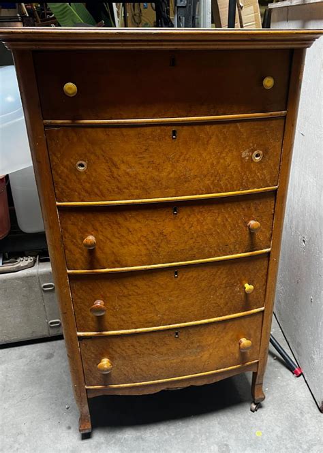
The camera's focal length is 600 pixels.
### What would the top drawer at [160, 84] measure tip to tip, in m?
0.67 metres or so.

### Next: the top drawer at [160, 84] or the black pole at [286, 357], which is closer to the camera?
The nearer one is the top drawer.

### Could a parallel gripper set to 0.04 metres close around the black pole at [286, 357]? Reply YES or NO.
YES

